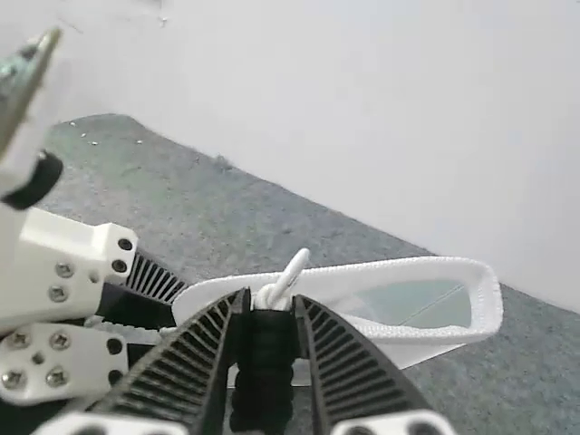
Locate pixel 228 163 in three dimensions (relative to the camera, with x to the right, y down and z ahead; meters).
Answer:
(-0.105, -0.082, 0.612)

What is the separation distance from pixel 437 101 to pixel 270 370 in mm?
392

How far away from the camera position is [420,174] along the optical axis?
18.90 inches

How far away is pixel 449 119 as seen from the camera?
0.440 metres

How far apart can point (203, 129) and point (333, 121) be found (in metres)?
0.216

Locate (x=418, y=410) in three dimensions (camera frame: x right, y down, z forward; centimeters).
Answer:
(2.3, 3.8, 8.0)

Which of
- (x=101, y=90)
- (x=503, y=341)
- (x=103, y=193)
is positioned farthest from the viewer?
(x=101, y=90)

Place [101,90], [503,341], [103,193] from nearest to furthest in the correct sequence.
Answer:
1. [503,341]
2. [103,193]
3. [101,90]

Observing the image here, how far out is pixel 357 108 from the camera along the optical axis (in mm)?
484

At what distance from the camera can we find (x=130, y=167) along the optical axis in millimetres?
568

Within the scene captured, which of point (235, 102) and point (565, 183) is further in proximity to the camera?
point (235, 102)

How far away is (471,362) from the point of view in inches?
14.72

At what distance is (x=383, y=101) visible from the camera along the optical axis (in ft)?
1.527

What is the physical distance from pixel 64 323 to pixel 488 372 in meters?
0.358

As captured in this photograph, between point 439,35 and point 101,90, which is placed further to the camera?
point 101,90

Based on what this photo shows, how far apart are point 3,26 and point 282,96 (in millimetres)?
618

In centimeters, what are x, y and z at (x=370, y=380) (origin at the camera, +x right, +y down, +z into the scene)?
(1.6, 3.5, 8.9)

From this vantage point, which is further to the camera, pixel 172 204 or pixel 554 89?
pixel 172 204

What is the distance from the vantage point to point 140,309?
0.170m

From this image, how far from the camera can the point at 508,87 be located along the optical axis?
15.90 inches

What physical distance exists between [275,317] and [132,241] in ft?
0.239

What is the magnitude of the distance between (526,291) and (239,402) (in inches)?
17.79

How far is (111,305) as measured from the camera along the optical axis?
161 millimetres
